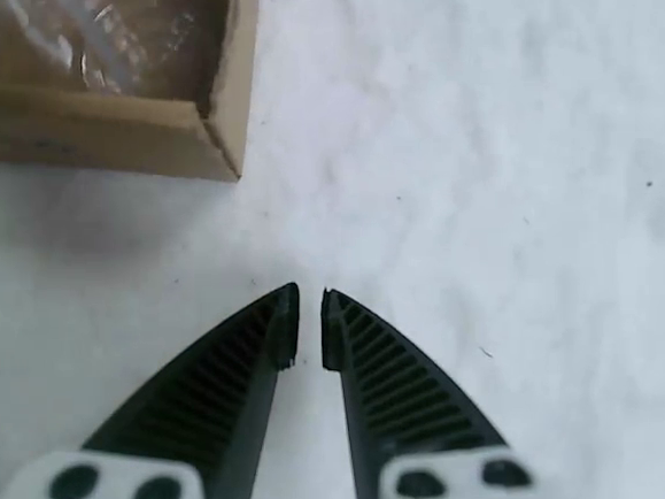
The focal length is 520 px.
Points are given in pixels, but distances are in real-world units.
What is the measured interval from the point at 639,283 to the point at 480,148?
0.069m

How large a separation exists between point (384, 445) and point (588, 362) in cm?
11.2

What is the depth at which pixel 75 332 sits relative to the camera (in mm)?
156

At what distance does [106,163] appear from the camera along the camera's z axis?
150 millimetres

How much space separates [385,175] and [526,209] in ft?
0.160

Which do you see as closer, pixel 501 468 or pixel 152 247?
pixel 501 468

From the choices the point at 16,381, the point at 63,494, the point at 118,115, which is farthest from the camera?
the point at 16,381

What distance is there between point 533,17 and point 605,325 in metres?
0.108

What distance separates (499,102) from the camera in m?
0.176

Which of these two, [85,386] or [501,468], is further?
[85,386]

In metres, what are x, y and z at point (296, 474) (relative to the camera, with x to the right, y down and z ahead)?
(-0.011, 0.068, 0.158)

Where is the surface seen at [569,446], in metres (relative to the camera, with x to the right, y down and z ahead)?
(0.076, 0.063, 0.166)

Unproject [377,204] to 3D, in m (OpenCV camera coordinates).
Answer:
(0.015, -0.015, 0.169)

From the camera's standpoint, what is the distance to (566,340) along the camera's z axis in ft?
0.557

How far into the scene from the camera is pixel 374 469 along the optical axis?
0.083 meters

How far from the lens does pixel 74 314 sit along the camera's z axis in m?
0.157

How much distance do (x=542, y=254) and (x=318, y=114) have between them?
0.287 ft

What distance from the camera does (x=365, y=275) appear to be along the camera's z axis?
16.6cm

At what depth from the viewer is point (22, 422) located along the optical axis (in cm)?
15.2

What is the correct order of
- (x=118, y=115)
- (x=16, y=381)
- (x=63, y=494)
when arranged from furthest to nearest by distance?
(x=16, y=381) → (x=118, y=115) → (x=63, y=494)

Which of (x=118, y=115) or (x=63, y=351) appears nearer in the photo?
(x=118, y=115)

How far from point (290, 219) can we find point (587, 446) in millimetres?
120

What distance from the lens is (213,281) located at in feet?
0.529
